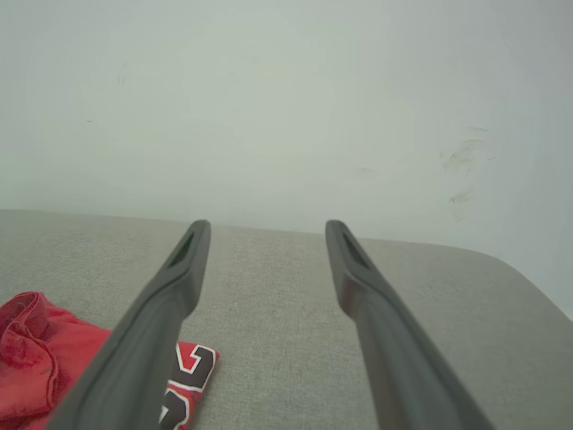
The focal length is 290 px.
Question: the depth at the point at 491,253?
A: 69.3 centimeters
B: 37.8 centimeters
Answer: A

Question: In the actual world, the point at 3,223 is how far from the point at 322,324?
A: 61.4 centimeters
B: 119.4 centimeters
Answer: A

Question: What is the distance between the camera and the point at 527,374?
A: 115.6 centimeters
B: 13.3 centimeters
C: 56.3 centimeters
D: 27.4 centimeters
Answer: D

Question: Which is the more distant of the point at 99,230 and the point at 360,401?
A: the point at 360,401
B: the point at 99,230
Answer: B

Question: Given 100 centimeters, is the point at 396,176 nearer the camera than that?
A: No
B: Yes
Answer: B

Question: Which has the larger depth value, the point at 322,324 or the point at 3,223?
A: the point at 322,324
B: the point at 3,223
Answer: B

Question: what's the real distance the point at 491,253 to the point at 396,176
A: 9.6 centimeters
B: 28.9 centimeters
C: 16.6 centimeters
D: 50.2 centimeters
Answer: B

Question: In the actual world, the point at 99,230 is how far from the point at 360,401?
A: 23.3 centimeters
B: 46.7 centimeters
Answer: B

